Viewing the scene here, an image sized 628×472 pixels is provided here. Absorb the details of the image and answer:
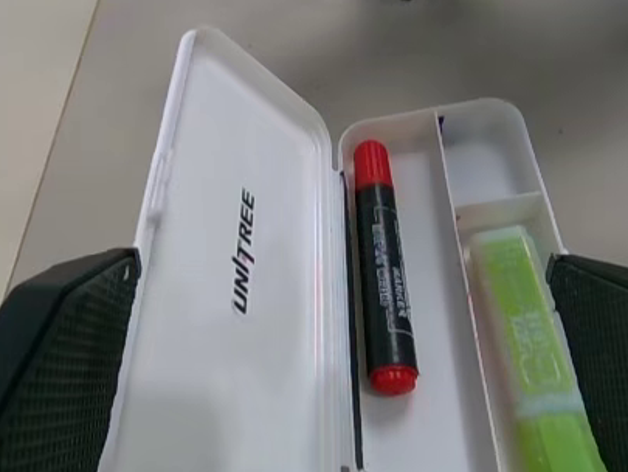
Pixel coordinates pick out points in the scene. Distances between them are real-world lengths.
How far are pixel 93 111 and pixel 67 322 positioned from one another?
385mm

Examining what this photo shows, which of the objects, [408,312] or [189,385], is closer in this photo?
[189,385]

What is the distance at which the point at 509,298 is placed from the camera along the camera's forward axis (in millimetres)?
232

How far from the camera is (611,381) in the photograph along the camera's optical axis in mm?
84

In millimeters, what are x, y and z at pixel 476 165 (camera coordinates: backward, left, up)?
(-288, -76, 33)

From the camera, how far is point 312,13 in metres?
0.407

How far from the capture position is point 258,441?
0.184 m

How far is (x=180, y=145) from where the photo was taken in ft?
0.679

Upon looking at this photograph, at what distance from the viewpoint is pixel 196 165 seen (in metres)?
0.210

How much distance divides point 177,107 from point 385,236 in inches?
3.99

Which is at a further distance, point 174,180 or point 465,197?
point 465,197

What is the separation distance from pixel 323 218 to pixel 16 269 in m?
0.199

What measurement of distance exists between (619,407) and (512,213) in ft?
0.615

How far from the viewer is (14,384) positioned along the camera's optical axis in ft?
0.199

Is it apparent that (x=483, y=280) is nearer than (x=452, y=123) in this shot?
Yes

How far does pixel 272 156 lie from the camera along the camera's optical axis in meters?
0.257

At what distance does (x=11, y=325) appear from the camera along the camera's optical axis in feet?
0.221

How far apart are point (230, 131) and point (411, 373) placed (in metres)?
0.114

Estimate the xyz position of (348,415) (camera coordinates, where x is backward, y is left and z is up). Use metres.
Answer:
(-0.226, -0.012, -0.066)

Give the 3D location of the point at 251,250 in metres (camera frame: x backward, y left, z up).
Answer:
(-0.219, 0.022, -0.005)

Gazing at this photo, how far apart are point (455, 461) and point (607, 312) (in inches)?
5.86

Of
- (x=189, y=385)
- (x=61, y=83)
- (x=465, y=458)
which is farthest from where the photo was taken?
(x=61, y=83)

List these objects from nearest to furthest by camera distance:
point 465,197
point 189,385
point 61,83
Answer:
1. point 189,385
2. point 465,197
3. point 61,83
